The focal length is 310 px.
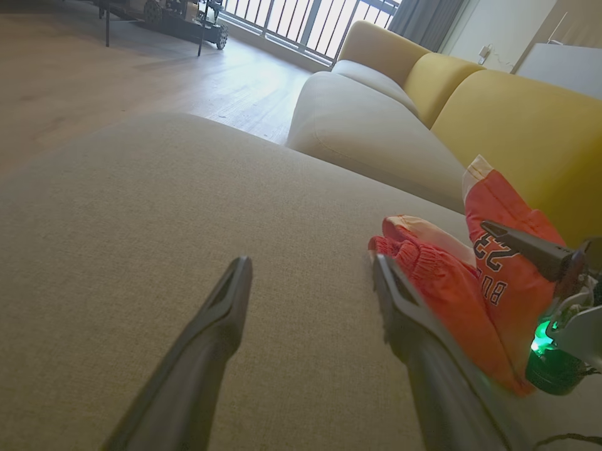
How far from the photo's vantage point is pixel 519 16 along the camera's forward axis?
182.0 centimetres

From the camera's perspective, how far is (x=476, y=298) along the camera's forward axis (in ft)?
0.792

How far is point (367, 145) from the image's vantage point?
0.751 meters

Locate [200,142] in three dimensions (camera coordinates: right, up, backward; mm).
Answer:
(-132, 110, -412)

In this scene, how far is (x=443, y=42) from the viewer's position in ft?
10.574

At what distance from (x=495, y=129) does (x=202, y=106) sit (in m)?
1.313

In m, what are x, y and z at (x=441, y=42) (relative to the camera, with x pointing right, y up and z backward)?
(1.502, 1.955, -3.249)

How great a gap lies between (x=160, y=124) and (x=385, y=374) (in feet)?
1.364

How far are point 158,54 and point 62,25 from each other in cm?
51.9

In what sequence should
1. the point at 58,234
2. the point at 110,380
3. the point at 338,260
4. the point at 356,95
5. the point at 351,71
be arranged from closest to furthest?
the point at 110,380 → the point at 58,234 → the point at 338,260 → the point at 356,95 → the point at 351,71

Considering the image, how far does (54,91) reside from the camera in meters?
1.169

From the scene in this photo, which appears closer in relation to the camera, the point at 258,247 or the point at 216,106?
the point at 258,247

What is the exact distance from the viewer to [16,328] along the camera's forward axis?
0.170 m

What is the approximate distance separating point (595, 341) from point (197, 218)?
30.3 cm

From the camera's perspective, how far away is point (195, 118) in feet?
1.606

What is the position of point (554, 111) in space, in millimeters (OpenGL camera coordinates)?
(709, 322, -824)

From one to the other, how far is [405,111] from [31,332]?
4.963 ft

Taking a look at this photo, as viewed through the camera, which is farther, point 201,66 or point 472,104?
point 201,66

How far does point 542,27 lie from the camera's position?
5.104 feet

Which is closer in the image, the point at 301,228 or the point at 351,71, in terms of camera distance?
the point at 301,228

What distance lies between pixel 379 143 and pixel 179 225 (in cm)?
64.8

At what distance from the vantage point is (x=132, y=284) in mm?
210

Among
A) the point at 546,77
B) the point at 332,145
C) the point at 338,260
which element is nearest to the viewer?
the point at 338,260
